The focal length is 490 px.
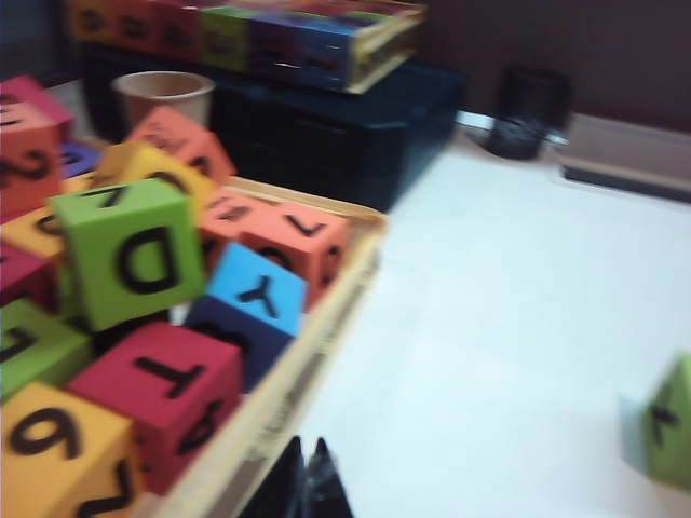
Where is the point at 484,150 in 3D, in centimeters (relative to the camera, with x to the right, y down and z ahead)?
(16.9, -14.3, 64.0)

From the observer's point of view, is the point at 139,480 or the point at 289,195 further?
the point at 289,195

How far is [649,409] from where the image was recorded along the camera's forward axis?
0.909 ft

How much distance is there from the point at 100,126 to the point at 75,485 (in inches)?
17.62

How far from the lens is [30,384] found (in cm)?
20.3

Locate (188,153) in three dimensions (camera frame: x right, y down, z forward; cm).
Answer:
(-11.6, -7.4, 34.2)

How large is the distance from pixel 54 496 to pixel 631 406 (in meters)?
0.295

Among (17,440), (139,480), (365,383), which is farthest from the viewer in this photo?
(365,383)

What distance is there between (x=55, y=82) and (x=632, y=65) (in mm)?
768

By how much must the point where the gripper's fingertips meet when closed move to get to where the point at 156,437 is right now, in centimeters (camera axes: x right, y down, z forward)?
(-6.9, 3.2, 9.8)

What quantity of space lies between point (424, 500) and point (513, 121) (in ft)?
1.638

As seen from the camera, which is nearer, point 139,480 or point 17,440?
point 17,440

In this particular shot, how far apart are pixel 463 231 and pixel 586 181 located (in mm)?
226

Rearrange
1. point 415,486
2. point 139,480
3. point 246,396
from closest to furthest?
point 139,480, point 415,486, point 246,396

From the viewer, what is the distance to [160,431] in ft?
0.626

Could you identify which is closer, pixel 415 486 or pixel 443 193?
pixel 415 486

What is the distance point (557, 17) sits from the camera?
0.604m

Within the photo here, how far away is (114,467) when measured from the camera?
191mm

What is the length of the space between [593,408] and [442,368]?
0.089m

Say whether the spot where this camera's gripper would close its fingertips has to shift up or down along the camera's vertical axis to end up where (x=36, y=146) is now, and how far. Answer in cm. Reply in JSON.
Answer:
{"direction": "up", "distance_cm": 10.7}

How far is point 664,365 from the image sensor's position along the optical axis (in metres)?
0.327

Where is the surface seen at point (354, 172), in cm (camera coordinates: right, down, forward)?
(0.0, -7.7, 42.8)

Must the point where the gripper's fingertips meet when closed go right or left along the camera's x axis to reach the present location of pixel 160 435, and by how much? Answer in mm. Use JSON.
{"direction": "left", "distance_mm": 67}

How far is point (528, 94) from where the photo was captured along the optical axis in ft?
1.923

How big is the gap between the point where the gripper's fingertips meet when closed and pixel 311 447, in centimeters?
16.5

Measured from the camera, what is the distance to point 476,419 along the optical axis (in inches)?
10.80

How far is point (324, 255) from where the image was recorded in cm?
32.1
